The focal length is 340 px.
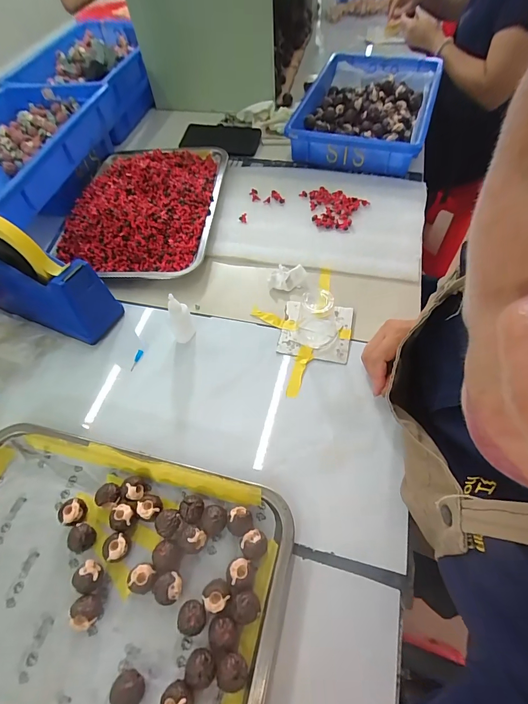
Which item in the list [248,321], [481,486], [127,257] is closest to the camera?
[481,486]

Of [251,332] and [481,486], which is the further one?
[251,332]

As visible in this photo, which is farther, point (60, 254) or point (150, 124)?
point (150, 124)

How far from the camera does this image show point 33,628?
0.308 metres

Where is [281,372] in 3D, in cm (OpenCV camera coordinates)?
(2.2, 2.5, 43.6)

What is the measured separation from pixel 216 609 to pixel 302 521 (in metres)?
0.107

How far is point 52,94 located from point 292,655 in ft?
3.145

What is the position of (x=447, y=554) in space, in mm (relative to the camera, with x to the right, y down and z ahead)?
(133, 147, 250)

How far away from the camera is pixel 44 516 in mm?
356

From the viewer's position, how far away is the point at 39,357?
45.7 centimetres

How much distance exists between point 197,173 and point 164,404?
0.428 metres

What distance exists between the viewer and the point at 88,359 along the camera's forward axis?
1.502 feet

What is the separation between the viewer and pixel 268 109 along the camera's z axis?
2.450 feet

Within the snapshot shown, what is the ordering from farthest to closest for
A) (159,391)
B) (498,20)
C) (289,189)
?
(498,20) → (289,189) → (159,391)

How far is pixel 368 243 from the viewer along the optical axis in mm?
550

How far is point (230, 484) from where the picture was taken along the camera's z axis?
349mm

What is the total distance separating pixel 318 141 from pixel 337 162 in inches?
2.17

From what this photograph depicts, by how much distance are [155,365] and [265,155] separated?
1.687 ft

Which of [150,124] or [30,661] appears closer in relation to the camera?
[30,661]

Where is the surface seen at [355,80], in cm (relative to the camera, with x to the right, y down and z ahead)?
(21.6, -64.1, 81.0)

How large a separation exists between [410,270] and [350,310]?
4.87 inches

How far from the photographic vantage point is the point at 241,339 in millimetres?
467

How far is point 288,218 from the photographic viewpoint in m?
0.589
